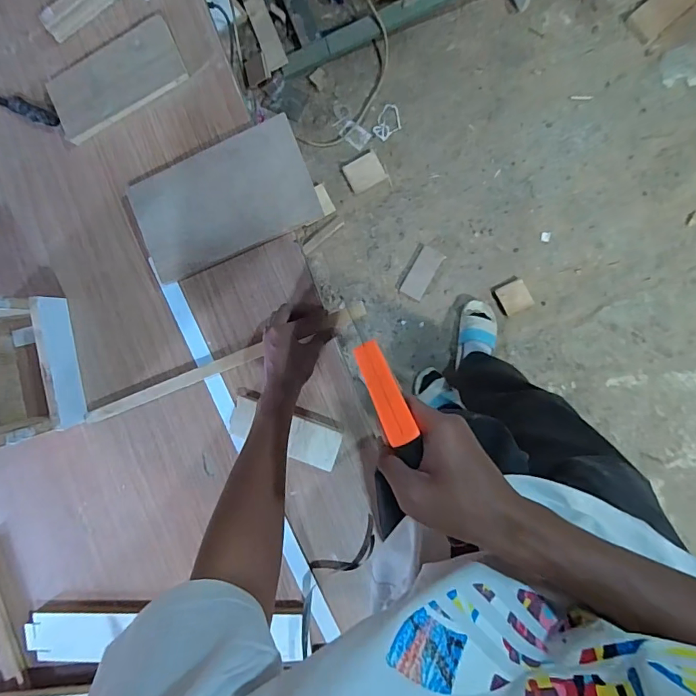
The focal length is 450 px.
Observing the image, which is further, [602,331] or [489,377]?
[602,331]

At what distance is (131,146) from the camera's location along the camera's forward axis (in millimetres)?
651

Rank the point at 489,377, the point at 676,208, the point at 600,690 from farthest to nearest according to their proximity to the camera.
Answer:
1. the point at 676,208
2. the point at 489,377
3. the point at 600,690

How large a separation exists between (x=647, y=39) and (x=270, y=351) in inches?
54.16

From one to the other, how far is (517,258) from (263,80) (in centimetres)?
91.3

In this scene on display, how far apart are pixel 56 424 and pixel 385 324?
3.078 ft

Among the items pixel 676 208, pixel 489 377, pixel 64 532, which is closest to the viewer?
pixel 64 532

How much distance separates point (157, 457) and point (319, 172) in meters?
0.993

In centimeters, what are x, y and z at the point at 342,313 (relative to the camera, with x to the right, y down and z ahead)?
(-2.0, -10.8, 137.8)

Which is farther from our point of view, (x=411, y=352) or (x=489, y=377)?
(x=411, y=352)

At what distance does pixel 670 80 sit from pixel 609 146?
203 mm

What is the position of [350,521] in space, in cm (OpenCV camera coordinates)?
(0.2, 25.6, 66.4)

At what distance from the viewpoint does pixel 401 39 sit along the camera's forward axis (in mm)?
1274

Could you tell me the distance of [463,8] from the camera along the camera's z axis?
1.261 metres

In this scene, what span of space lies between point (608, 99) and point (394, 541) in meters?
1.377

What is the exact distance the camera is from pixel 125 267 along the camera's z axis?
668 mm

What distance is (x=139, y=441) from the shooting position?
679 mm

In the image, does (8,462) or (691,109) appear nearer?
(8,462)

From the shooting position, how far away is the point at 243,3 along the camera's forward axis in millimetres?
1287

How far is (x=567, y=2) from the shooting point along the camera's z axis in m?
1.228

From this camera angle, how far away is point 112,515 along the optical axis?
0.702m

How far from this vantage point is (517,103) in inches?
50.62

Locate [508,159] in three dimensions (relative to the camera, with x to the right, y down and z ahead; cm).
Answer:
(45.3, -54.1, 130.4)
